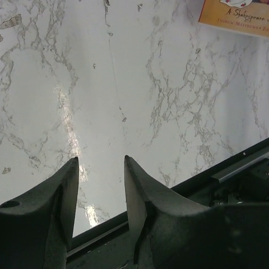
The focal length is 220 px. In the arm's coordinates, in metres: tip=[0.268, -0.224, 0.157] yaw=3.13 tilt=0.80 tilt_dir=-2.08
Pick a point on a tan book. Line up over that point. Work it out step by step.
Tan book: at (243, 17)
Spot straight below the gripper: (51, 129)
Offset right in the picture ≈ 0.237 m
Offset up in the picture ≈ 0.143 m
Picture right, in the arm's axes = (cos(yaw), sin(yaw)) = (cos(3.13), sin(3.13)) = (-1.000, 0.012)
Picture up, in the arm's axes = (-sin(yaw), cos(yaw)) = (-0.012, -1.000)
Move = offset right × picture right + offset up × picture up = 0.237 × (-1.000, 0.012) + 0.143 × (-0.012, -1.000) = (-0.239, -0.140) m
Goal = tip + move = (0.268, -0.224) + (-0.239, -0.140) = (0.029, -0.364) m
Length of the move = √((-0.239)² + (-0.140)²) = 0.277 m
Lined up before the move (within 0.02 m)? 0.277 ≥ 0.02, so no
